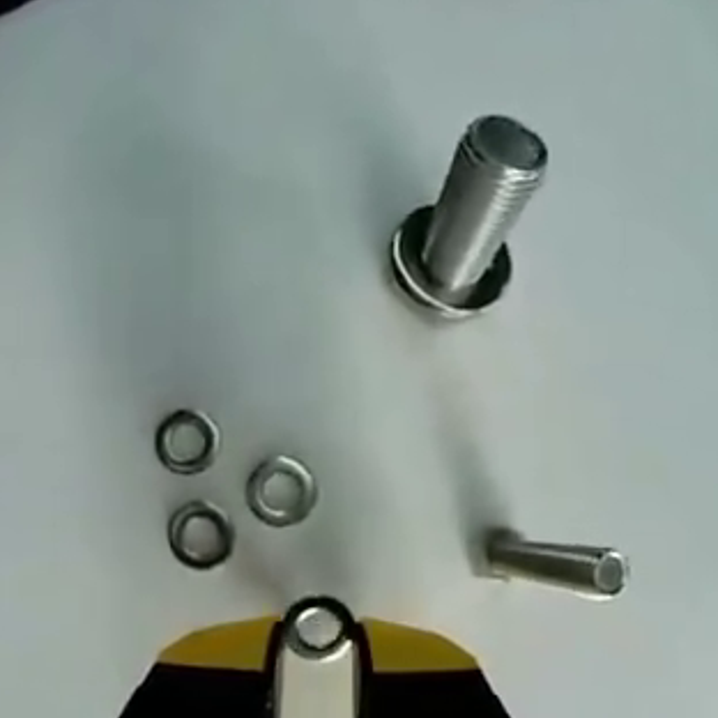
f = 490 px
the small washer at pixel [277, 509] width, estimated:
0.02 m
